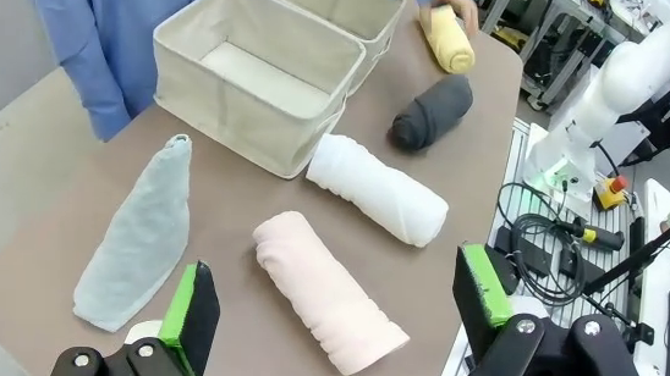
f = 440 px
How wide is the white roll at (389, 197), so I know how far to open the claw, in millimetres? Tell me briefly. Around 74 mm, I'd say.
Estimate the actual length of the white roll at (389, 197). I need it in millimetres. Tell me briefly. around 211 mm
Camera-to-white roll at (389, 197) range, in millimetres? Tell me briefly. Looks like 606 mm.
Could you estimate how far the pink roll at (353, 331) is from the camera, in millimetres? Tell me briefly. About 474 mm from the camera.
